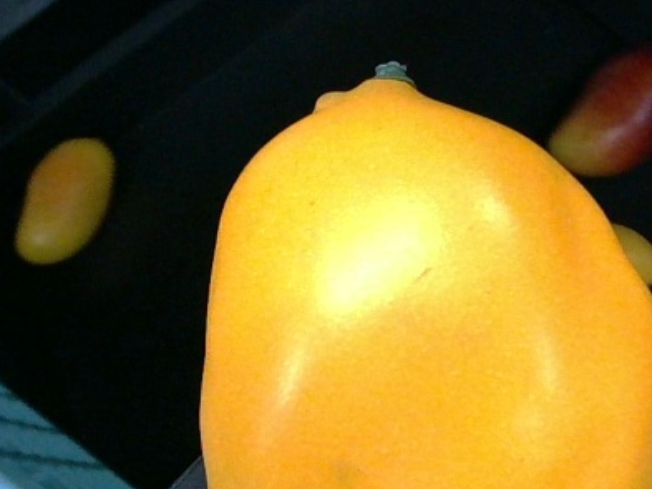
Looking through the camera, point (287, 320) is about 6.7 cm away.
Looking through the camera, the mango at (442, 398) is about 6.3 cm away.
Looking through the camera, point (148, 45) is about 61.8 cm away.
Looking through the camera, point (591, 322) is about 6.7 cm away.
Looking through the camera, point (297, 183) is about 7.4 cm away.
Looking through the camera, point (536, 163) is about 7.7 cm away.
